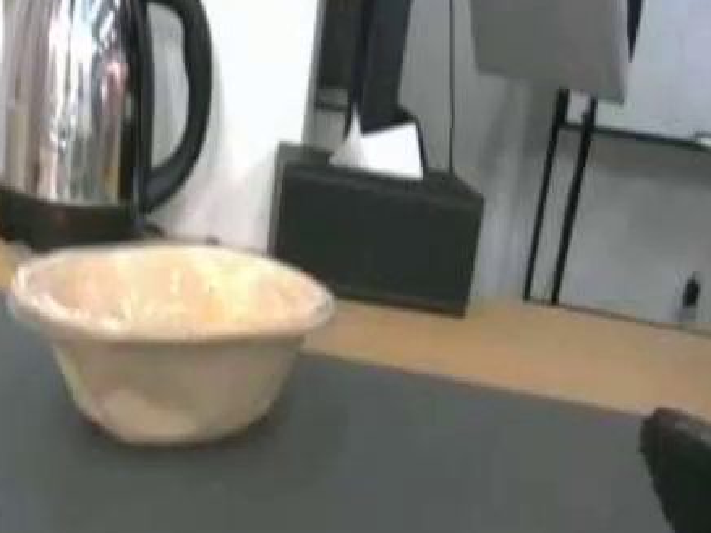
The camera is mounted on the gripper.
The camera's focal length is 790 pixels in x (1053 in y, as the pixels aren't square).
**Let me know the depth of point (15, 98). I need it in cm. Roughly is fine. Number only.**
72

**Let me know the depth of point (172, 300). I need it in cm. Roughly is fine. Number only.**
53

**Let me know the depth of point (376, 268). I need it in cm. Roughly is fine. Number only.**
80

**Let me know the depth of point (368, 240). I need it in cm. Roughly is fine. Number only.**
79

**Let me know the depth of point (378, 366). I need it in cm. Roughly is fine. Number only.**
64

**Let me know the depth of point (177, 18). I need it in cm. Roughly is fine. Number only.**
85

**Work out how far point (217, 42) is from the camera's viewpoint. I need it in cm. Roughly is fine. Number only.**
86

